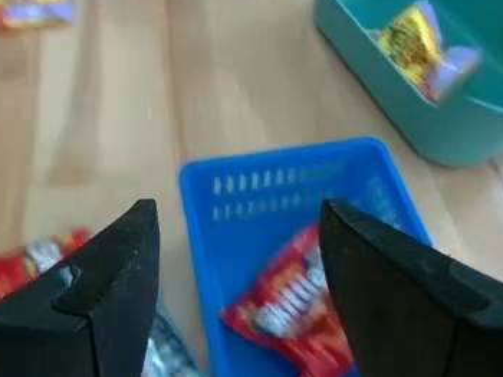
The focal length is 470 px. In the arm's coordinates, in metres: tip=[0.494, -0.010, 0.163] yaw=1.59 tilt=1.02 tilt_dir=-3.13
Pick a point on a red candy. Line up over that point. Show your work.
Red candy: pixel (282, 315)
Going straight down, the gripper lands at: (228, 347)
Gap right in the picture ≈ 0.032 m
Gap up in the picture ≈ 0.026 m
Picture right, in the arm's axes = (cos(yaw), sin(yaw)) = (cos(1.59), sin(1.59)) = (-0.019, 1.000)
Picture up, in the arm's axes = (-sin(yaw), cos(yaw)) = (-1.000, -0.019)
Move = gap right × picture right + gap up × picture up = 0.032 × (-0.019, 1.000) + 0.026 × (-1.000, -0.019) = (-0.027, 0.032) m
Target = tip + move = (0.494, -0.010) + (-0.027, 0.032) = (0.467, 0.022) m
Distance to move = √((-0.027)² + 0.032²) = 0.042 m
Lined up before moving (within 0.02 m)? 0.042 ≥ 0.02, so no
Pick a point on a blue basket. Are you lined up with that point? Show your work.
Blue basket: pixel (253, 193)
Going straight down, the gripper lands at: (228, 347)
Gap right in the picture ≈ 0.018 m
Gap up in the picture ≈ 0.089 m
Picture right, in the arm's axes = (cos(yaw), sin(yaw)) = (cos(1.59), sin(1.59)) = (-0.019, 1.000)
Picture up, in the arm's axes = (-sin(yaw), cos(yaw)) = (-1.000, -0.019)
Move = gap right × picture right + gap up × picture up = 0.018 × (-0.019, 1.000) + 0.089 × (-1.000, -0.019) = (-0.089, 0.016) m
Target = tip + move = (0.494, -0.010) + (-0.089, 0.016) = (0.405, 0.006) m
Distance to move = √((-0.089)² + 0.016²) = 0.090 m
Lined up (within 0.02 m)? 0.090 ≥ 0.02, so no
